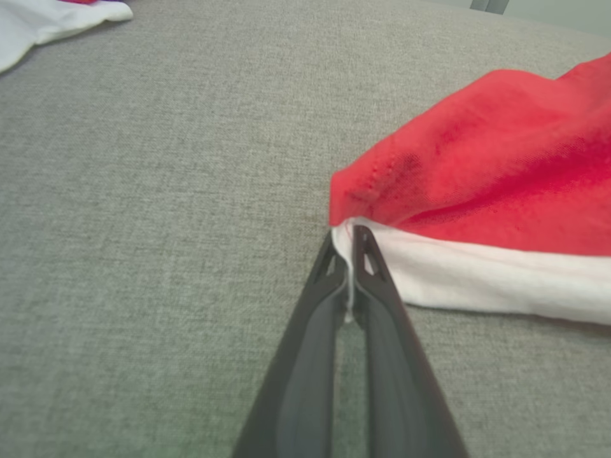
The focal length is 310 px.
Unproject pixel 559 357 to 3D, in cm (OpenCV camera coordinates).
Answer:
(8.4, 4.3, 9.3)

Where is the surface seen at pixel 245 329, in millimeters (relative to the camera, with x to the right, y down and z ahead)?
(-18, 30, 95)

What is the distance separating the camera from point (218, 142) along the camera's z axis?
13.2cm

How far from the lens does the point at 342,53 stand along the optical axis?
18.1 centimetres

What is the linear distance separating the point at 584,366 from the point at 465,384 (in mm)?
44

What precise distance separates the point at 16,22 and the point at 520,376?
0.881ft

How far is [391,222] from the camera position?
0.113 meters

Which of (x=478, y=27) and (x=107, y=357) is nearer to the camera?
(x=107, y=357)

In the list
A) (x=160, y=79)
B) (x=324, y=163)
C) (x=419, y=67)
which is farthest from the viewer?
(x=419, y=67)

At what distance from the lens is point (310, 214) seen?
0.115 m

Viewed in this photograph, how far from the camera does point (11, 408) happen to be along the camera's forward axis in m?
0.084

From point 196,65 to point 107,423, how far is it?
156 mm

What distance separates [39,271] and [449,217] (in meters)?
0.138

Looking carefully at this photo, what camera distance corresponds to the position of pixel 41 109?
0.453 ft

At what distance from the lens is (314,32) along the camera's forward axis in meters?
0.194

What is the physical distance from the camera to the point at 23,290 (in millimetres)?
98

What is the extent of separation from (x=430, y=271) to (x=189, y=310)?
78 mm

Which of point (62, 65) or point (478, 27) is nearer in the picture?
point (62, 65)

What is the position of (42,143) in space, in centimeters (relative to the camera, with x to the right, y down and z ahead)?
(-10.4, -3.4, 12.8)

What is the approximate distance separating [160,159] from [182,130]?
0.058 ft

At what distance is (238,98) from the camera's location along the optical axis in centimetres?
14.8

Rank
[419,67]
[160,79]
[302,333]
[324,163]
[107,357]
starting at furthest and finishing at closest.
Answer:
[419,67]
[160,79]
[324,163]
[107,357]
[302,333]

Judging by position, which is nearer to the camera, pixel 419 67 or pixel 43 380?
pixel 43 380
